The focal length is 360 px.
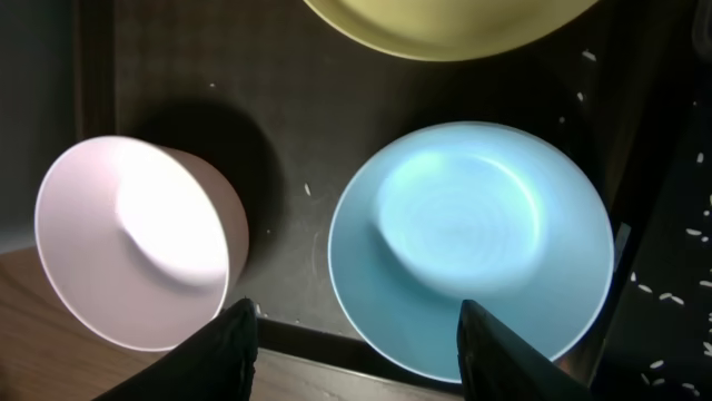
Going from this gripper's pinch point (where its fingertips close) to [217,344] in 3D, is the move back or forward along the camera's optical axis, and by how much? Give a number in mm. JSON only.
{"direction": "back", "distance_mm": 24}

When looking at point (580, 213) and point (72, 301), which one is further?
point (72, 301)

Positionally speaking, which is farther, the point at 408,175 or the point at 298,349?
the point at 298,349

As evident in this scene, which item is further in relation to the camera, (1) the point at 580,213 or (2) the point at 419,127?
(2) the point at 419,127

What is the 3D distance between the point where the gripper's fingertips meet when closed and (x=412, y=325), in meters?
0.105

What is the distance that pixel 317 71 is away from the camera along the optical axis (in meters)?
0.198

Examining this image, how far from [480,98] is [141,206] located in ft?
0.712

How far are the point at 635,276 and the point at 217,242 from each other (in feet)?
0.781

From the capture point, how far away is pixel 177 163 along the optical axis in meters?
0.175

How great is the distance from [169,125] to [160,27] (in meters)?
0.057

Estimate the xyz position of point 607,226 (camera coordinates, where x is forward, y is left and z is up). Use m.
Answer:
(0.141, -0.101, -0.011)

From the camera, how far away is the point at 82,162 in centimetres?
19.3

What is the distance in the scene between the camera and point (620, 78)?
0.561 feet

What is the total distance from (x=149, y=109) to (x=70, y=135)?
0.056 m

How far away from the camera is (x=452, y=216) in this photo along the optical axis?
19.7 cm

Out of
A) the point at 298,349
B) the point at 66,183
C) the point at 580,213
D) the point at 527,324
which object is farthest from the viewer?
the point at 298,349

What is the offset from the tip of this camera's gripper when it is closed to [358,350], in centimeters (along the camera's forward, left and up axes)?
(13.1, -0.4, -6.0)

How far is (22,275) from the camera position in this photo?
27.5 cm

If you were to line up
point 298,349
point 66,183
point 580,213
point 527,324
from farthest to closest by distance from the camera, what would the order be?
point 298,349, point 66,183, point 527,324, point 580,213

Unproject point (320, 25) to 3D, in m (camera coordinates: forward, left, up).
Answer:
(0.193, 0.017, 0.093)

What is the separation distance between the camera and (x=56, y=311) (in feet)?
0.906

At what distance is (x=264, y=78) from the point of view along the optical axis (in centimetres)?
20.5

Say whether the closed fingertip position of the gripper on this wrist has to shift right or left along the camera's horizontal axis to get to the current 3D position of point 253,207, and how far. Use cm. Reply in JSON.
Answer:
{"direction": "left", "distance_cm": 6.1}

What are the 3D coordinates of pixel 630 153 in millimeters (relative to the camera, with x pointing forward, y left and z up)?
(176, -137, 23)

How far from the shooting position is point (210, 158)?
221 millimetres

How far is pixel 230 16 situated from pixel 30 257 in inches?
9.40

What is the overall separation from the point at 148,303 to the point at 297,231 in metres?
0.108
